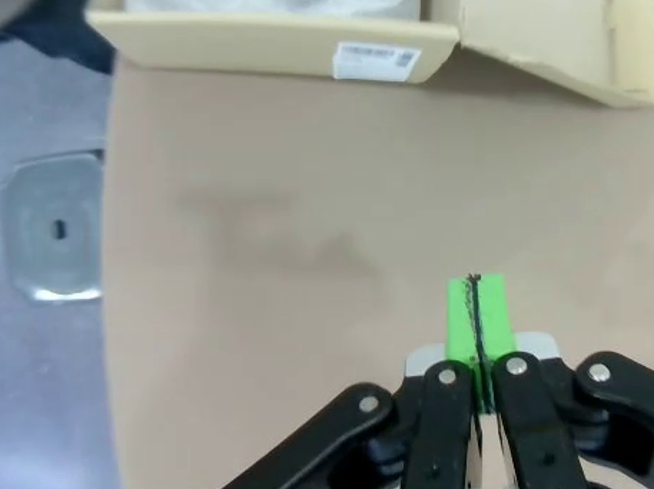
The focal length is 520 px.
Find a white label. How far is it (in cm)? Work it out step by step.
Pixel: (377, 59)
Opposite edges: (334, 60), (414, 64)
Span in the image = √((414 - 334)² + (64 - 60)²) = 80 px
True span ≈ 5.0 cm
Depth = focal length × true span / span in the image = 520 × 5.0 / 80 = 32.5 cm
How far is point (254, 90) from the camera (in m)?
0.37
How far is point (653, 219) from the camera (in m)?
0.43
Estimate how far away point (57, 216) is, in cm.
78.4
